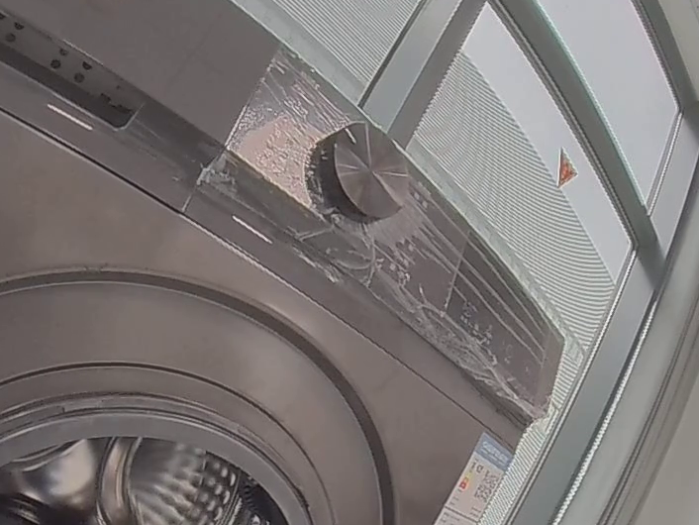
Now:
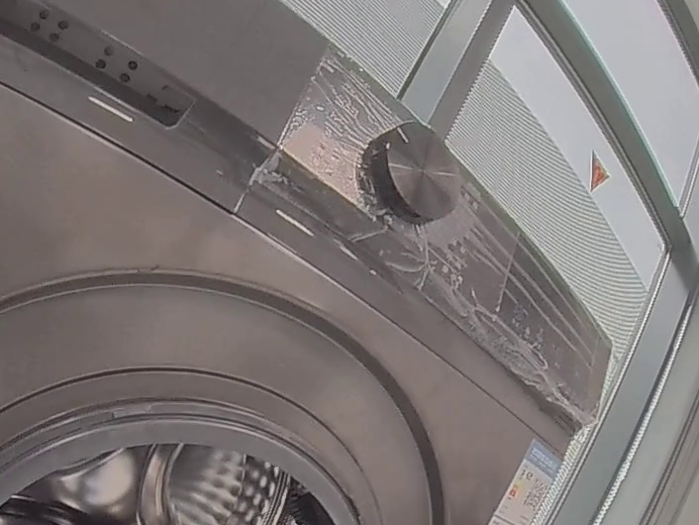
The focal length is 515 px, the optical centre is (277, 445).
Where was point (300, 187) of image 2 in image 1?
[247, 187]
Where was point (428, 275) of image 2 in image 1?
[375, 273]
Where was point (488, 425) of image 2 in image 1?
[437, 419]
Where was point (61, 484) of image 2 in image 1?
[23, 476]
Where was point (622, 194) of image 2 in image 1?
[590, 190]
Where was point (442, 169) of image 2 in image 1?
[391, 169]
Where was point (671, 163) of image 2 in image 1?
[639, 162]
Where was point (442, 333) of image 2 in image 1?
[389, 329]
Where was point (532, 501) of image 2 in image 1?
[482, 494]
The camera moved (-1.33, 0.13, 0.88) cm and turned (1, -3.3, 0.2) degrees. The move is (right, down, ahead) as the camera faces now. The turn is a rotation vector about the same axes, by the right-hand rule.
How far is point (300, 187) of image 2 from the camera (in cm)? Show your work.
Same point in image 1: (247, 187)
Lens distortion: too large to triangulate
Estimated depth ≈ 25.0 cm
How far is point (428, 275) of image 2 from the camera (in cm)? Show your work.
Same point in image 1: (375, 273)
Lens distortion: too large to triangulate
Estimated depth ≈ 29.9 cm
